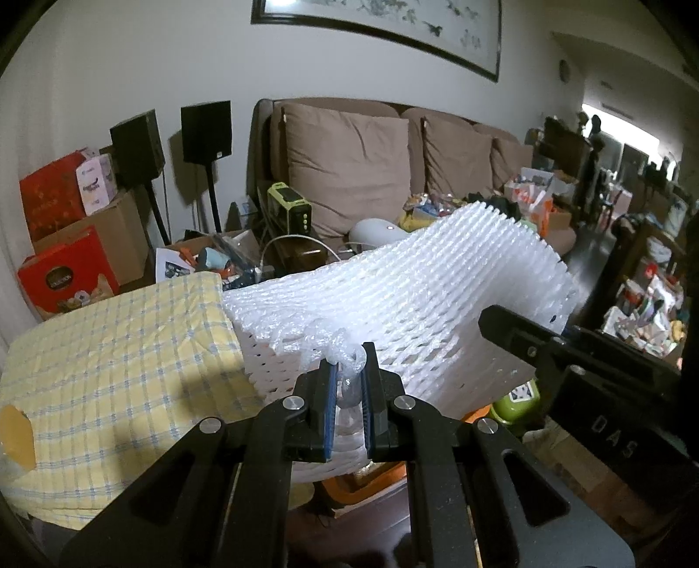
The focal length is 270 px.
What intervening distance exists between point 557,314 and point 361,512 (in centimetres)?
70.3

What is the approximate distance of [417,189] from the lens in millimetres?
1185

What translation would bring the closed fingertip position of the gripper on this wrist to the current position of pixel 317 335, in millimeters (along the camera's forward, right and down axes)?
(-11, -13, -10)

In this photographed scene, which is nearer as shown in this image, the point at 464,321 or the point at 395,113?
the point at 464,321

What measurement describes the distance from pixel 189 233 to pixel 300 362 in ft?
3.580

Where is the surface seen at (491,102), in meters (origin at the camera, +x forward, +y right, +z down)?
(1.425, 1.036, -1.287)

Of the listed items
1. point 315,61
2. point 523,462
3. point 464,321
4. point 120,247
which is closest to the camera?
point 523,462

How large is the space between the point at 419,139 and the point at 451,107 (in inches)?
21.04

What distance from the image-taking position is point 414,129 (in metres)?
1.088

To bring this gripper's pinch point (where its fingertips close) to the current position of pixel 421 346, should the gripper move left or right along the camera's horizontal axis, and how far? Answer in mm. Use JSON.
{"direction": "right", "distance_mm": 40}

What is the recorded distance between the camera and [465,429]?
69mm

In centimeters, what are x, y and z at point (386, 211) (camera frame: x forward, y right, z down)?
(100.8, 15.1, -26.8)

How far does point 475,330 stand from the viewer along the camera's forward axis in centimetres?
13.5

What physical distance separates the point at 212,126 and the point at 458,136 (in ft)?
3.743

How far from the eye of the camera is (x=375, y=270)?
162 millimetres

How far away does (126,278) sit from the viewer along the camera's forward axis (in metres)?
0.651

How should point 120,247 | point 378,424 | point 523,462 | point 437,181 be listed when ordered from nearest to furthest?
point 523,462 → point 378,424 → point 120,247 → point 437,181

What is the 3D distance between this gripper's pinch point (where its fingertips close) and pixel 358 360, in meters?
0.025

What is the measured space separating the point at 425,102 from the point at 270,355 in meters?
1.592

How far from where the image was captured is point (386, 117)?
1.012m

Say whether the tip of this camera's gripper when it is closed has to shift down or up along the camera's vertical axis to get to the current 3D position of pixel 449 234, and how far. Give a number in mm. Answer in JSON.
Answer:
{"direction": "up", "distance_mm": 66}

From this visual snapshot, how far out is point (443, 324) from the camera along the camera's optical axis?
143 mm

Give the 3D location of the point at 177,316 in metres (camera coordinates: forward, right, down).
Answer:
(0.357, -0.265, 0.056)

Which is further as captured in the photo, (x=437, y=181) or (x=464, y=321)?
(x=437, y=181)

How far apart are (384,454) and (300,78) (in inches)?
49.89

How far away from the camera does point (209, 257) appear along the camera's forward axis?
2.375ft

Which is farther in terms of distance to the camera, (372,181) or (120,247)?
(372,181)
